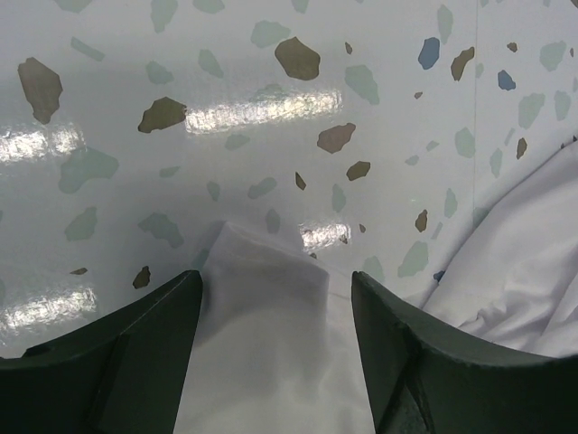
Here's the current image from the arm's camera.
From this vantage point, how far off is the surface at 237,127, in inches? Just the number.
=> 6
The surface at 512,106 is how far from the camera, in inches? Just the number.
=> 8
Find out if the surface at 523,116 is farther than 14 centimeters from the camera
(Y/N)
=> Y
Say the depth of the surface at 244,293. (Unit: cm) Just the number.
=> 16
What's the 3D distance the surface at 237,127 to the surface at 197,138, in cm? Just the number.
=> 2
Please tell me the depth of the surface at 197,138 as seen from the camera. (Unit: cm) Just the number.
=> 14
